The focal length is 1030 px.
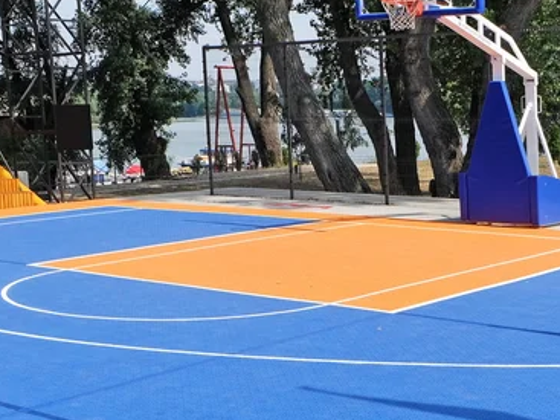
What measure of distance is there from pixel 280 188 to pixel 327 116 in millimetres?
1945

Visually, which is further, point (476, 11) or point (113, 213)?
point (113, 213)

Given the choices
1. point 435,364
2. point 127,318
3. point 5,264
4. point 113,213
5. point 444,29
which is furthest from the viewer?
point 444,29

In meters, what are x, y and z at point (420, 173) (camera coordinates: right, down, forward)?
(3.95, -1.03, 28.93)

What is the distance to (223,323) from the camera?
901 cm

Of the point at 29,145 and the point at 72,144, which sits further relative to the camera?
the point at 29,145

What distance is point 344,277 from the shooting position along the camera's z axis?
1099cm

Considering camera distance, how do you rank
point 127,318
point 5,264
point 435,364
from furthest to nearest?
point 5,264
point 127,318
point 435,364

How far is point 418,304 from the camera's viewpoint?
941 centimetres

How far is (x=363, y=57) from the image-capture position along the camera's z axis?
26643 millimetres

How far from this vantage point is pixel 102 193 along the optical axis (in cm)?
2425

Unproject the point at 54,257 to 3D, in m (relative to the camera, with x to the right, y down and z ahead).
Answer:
(-2.91, 0.61, 13.40)

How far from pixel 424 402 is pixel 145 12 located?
79.4 ft

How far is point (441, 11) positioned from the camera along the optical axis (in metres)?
14.4

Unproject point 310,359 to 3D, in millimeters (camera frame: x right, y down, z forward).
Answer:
(225, 1103, 7626)

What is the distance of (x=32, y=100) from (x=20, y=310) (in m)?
17.8

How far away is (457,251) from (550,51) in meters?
10.7

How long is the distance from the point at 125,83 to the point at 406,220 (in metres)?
15.0

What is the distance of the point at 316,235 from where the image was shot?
14393 millimetres

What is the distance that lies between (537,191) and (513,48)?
241 cm

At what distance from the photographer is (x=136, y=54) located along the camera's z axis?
1147 inches

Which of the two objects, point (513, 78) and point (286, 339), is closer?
point (286, 339)

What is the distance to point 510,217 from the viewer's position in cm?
1434
